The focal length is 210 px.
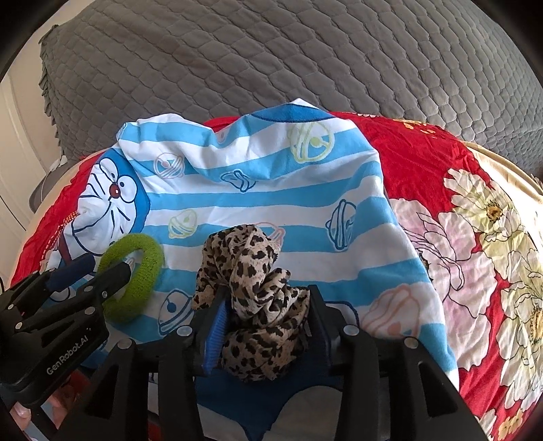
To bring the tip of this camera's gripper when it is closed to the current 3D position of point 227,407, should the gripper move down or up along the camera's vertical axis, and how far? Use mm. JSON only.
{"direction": "down", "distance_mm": 63}

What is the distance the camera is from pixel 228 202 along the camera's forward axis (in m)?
0.195

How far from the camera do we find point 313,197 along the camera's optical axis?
0.569 feet

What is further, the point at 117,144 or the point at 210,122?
the point at 210,122

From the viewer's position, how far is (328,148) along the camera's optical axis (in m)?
0.149

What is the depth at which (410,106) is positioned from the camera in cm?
31.4

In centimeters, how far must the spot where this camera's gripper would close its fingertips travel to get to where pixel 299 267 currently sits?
3.0

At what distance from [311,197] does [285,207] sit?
2.3 cm

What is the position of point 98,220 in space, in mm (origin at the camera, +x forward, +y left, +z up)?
(166, 183, 18)

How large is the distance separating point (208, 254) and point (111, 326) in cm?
12.1

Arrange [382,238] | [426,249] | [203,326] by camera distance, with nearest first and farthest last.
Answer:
[203,326], [382,238], [426,249]

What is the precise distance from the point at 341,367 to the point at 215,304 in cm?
6.2

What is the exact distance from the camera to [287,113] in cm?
14.2

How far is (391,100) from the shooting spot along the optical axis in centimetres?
31.6

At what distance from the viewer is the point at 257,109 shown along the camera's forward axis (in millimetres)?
369

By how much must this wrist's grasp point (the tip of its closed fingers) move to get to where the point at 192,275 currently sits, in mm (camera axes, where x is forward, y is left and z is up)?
(22, 61, 7)

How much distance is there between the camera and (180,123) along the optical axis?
0.176m

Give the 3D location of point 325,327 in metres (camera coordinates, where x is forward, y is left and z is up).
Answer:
(0.079, -0.023, -0.037)

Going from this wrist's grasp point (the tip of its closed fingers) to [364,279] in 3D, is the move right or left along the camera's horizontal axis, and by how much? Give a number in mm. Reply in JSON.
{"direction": "right", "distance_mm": 53}

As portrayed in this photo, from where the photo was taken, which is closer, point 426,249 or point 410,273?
point 410,273

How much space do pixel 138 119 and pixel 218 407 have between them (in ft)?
0.902

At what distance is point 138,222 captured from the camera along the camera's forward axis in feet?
0.666

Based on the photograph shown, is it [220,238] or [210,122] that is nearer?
[220,238]

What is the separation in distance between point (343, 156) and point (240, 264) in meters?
0.120

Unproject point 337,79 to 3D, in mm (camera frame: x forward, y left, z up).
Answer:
(309, -132, 310)

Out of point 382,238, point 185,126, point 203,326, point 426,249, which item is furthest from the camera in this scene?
point 185,126

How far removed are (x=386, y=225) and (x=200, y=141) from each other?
17.8 centimetres
